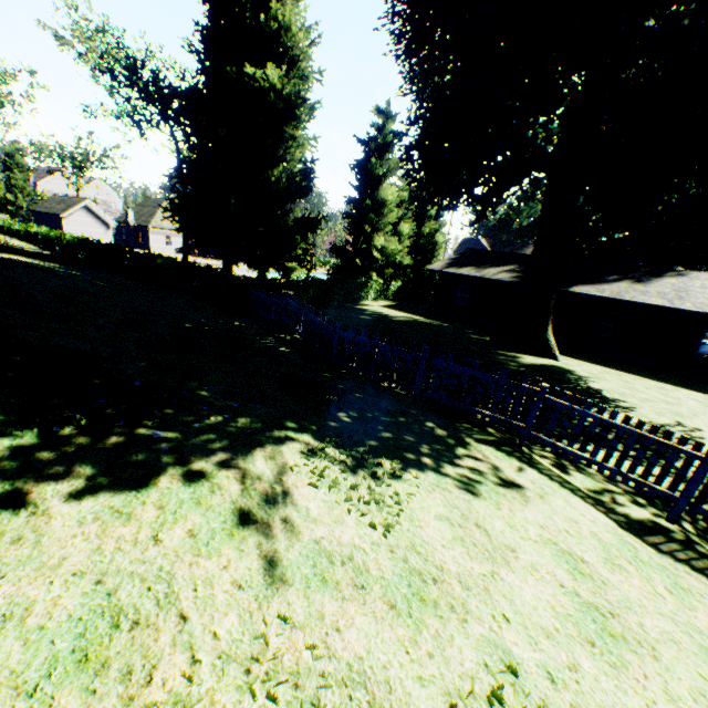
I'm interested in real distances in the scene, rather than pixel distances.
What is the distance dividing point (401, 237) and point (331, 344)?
1132 inches

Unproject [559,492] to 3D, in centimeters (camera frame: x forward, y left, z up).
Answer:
(576, -334, -226)

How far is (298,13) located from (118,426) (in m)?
32.9

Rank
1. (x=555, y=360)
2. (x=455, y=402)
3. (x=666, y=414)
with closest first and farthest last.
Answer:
(x=455, y=402)
(x=666, y=414)
(x=555, y=360)

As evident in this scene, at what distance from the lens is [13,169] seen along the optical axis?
208 ft

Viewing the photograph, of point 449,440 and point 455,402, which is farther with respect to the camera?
point 455,402

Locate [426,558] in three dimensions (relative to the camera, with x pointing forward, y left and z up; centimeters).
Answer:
(360, -74, -207)

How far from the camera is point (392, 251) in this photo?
31891 millimetres

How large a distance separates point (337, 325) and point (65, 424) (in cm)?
616

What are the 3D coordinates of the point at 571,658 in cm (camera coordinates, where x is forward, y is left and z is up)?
(301, -185, -259)

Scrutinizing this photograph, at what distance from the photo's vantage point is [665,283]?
72.1ft

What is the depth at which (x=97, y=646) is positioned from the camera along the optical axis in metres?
2.14

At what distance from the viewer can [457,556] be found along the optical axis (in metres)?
3.70

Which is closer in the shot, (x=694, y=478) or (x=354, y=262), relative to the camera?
(x=694, y=478)

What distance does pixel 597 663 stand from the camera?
3.09 metres

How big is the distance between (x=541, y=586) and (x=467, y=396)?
168 inches

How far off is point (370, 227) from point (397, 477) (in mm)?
29561

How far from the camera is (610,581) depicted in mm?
4141

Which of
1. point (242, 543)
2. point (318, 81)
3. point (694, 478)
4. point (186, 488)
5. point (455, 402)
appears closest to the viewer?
point (242, 543)

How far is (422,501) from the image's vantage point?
4445mm

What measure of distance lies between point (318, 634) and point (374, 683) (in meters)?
0.48

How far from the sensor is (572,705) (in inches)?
104

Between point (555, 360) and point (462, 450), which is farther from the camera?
point (555, 360)
